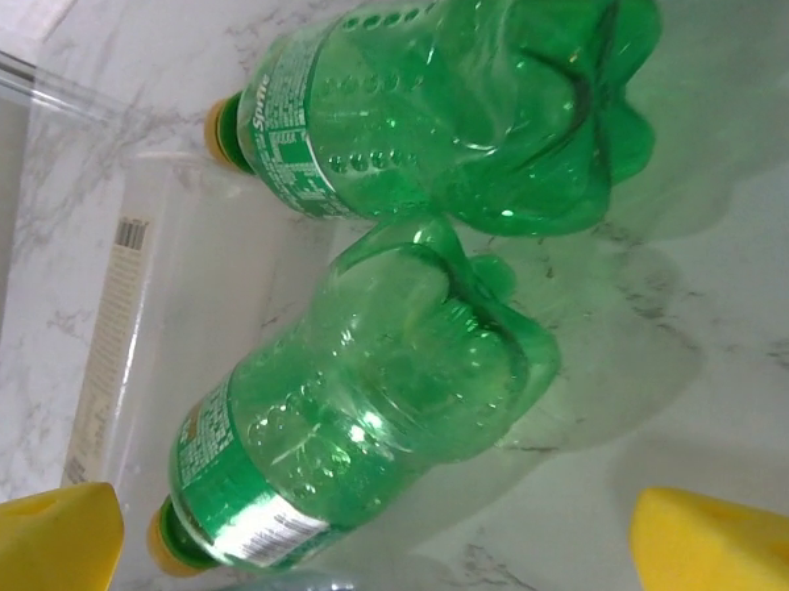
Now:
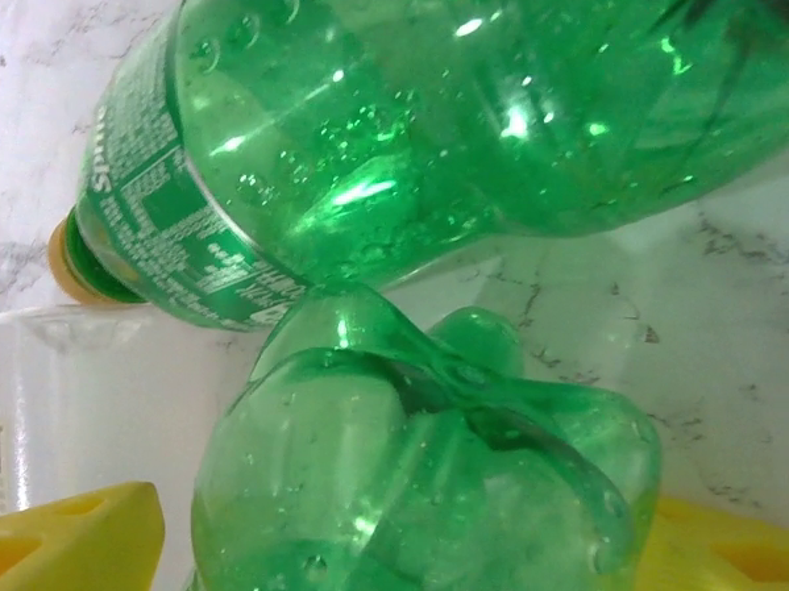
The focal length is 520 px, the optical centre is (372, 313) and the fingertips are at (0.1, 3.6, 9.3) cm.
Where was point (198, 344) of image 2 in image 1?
[277, 215]
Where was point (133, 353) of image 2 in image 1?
[232, 206]
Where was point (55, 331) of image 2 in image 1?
[193, 174]
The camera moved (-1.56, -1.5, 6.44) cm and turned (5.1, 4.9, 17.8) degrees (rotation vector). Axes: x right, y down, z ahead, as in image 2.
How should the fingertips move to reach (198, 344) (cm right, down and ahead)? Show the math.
In image 1: (277, 215)
Lens distortion: small
With the camera's turn undone = (277, 215) rotated by (-5.1, -4.9, -17.8) degrees = (213, 301)
Disparity in y = 301 - 344 = -43 px
Pixels from centre = 301 - 313 = -12 px
Depth = (focal length × move down - pixels from centre × move ahead) / disparity = (520 × (-1.5) - (-12) × 6.44) / (-43) = (-780 - (-77.28)) / (-43) = -702.72 / (-43) = 16.3 cm
Right of the camera = (x - centre x) × depth / focal length = (198 - 372) × 16.3 / 520 = -5.5 cm
Down from the camera = (y - centre y) × depth / focal length = (344 - 313) × 16.3 / 520 = 1.0 cm
Offset = (right, down, depth) - fingertips = (-5.5, 1.0, 16.3) - (0.1, 3.6, 9.3) = (-5.6, -2.6, 7.0) cm
Would the fingertips close on that exact spot? no
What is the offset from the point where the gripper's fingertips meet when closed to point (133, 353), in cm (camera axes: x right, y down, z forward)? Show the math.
In image 1: (232, 206)
Lens distortion: small
With the camera's turn undone = (232, 206) rotated by (-5.1, -4.9, -17.8) degrees = (166, 306)
Disparity in y = 306 - 353 = -47 px
Pixels from centre = 306 - 313 = -7 px
Depth = (focal length × move down - pixels from centre × move ahead) / disparity = (520 × (-1.5) - (-7) × 6.44) / (-47) = (-780 - (-45.08)) / (-47) = -734.92 / (-47) = 15.6 cm
Right of the camera = (x - centre x) × depth / focal length = (133 - 372) × 15.6 / 520 = -7.2 cm
Down from the camera = (y - centre y) × depth / focal length = (353 - 313) × 15.6 / 520 = 1.2 cm
Offset = (right, down, depth) - fingertips = (-7.2, 1.2, 15.6) - (0.1, 3.6, 9.3) = (-7.3, -2.4, 6.3) cm
Would the fingertips close on that exact spot? no
